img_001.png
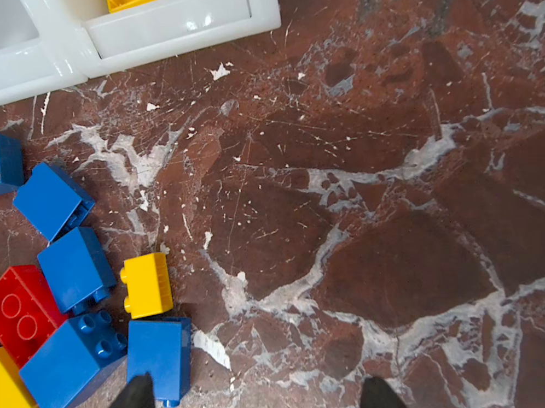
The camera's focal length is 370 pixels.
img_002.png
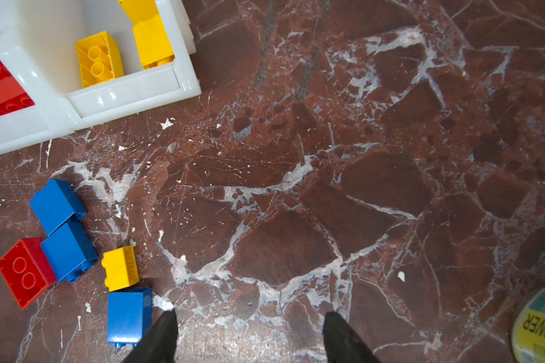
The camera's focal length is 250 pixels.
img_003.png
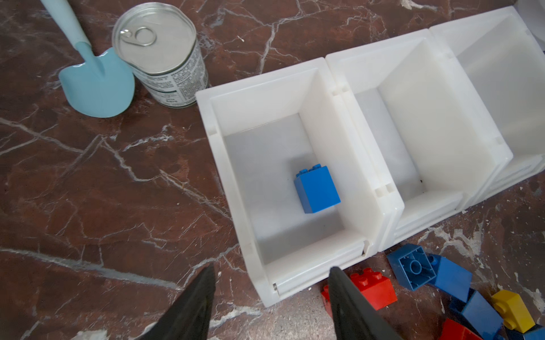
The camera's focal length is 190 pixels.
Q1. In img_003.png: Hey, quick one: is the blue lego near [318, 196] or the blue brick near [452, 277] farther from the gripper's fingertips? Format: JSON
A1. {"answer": "blue brick"}

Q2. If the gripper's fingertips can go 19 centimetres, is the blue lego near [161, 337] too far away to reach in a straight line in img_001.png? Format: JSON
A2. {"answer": false}

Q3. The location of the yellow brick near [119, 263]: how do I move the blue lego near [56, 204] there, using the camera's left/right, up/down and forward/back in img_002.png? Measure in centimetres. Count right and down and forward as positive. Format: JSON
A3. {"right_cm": 6.5, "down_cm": 4.7, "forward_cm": -1.4}

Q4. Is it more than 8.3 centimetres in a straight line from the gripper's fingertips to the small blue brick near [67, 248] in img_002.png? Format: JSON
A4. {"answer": true}

